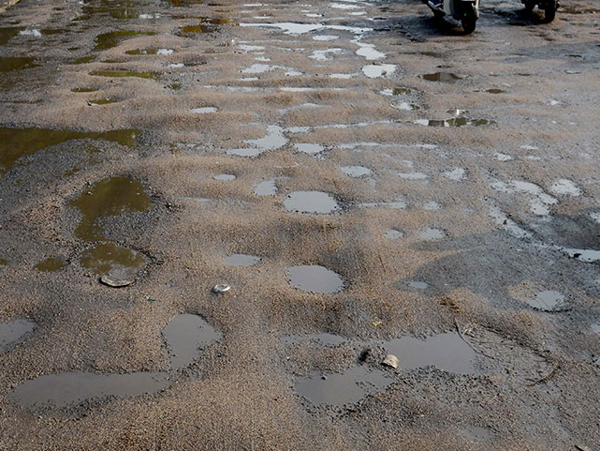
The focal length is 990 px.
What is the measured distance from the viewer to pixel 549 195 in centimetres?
684

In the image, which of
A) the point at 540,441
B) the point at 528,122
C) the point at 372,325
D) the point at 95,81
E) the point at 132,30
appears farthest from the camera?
the point at 132,30

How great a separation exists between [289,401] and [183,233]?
2095 mm

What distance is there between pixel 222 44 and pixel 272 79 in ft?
7.81

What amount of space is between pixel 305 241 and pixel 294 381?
5.62 ft

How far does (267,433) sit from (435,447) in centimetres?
65

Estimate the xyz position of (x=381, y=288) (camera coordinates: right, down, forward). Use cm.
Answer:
(43, 33, 533)

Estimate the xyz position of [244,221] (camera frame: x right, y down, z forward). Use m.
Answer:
(-0.35, -0.02, 6.26)

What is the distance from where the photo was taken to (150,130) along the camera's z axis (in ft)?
27.4

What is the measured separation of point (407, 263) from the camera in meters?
5.66

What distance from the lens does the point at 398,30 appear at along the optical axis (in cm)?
1396

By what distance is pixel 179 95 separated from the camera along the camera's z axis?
9700 millimetres

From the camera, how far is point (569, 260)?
5747 mm

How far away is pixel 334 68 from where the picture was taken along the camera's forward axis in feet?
36.5

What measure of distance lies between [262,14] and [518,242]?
33.6 ft

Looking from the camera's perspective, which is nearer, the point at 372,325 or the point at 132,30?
the point at 372,325

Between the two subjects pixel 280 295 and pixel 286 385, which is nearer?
pixel 286 385

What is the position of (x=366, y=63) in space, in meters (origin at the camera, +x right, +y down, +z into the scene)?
(0.77, -1.88, 11.49)

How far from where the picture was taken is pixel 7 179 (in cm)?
713

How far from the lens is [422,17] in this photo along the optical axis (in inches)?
601

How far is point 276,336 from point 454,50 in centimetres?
833

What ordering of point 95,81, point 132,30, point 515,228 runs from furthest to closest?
point 132,30, point 95,81, point 515,228

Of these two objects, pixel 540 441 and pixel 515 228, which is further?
pixel 515 228
